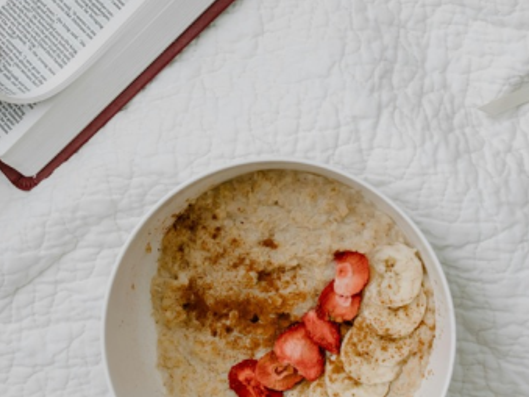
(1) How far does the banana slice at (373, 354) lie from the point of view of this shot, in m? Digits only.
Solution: 0.569
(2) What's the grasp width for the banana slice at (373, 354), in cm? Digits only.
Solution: 2.9
